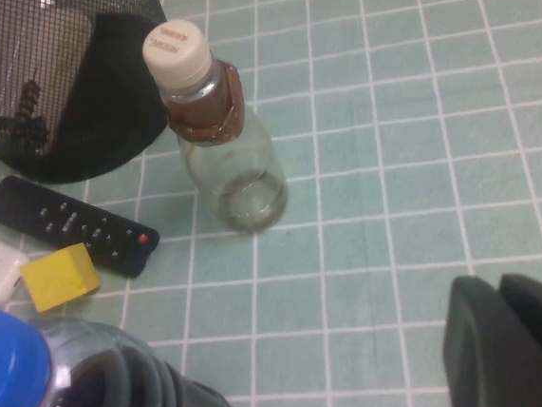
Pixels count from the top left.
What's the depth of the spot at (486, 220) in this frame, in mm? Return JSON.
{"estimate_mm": 393}
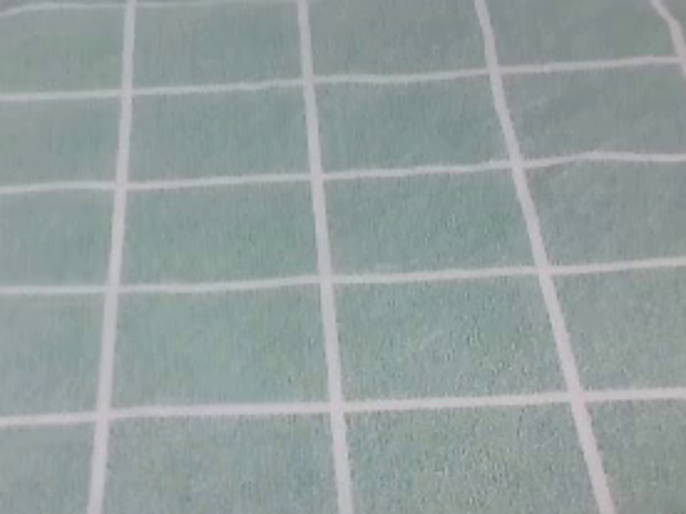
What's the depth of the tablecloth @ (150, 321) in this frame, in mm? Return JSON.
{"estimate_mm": 320}
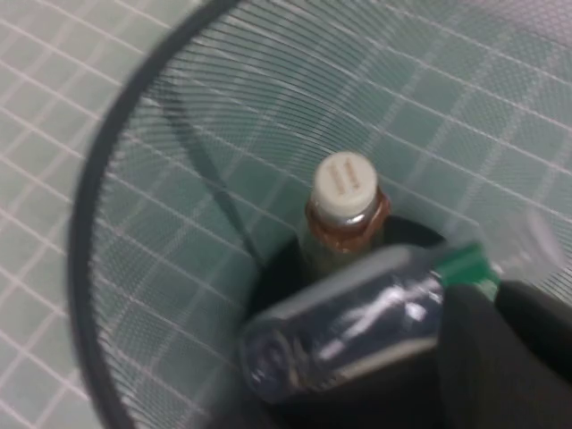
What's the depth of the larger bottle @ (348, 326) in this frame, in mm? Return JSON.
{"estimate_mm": 322}
